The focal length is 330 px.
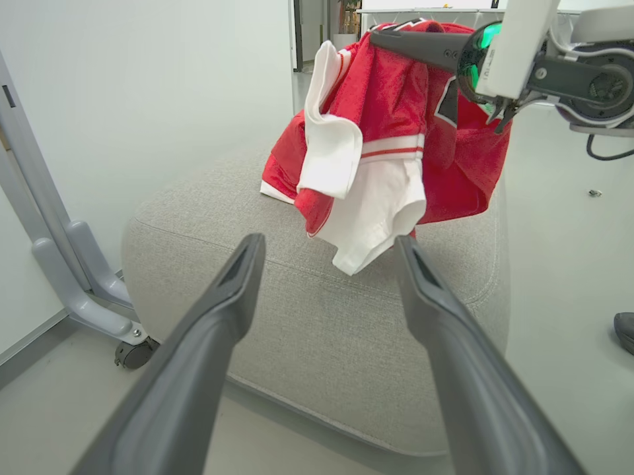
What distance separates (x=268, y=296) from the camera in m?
0.382

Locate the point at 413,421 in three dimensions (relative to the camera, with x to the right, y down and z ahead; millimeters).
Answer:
(109, 208, 367)

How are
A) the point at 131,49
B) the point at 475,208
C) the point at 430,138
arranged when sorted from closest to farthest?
the point at 430,138 < the point at 475,208 < the point at 131,49

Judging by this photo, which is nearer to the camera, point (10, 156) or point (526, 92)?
point (526, 92)

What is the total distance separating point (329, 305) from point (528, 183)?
133.9 cm

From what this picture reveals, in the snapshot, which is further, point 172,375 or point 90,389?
point 90,389

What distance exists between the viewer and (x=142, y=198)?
786mm

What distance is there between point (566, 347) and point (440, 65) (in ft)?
2.361

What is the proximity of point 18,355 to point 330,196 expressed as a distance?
31.66 inches

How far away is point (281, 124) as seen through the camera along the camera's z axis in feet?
4.291

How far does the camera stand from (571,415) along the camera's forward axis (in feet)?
1.792

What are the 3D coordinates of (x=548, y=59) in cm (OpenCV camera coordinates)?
(12.8, -9.8, 16.9)

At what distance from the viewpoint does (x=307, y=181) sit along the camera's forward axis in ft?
0.777

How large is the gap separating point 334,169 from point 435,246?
0.643ft

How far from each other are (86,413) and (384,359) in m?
0.547

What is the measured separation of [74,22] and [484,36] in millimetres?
708

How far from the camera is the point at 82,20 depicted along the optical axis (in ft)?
1.869

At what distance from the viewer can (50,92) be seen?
1.809 ft

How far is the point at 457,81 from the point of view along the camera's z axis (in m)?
0.218

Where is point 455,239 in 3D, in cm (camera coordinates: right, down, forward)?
(16.4, 0.2, 38.1)

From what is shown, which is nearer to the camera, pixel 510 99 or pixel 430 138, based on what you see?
pixel 510 99

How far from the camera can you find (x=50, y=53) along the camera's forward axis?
53.7 cm

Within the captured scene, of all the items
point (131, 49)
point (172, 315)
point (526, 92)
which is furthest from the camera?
point (131, 49)
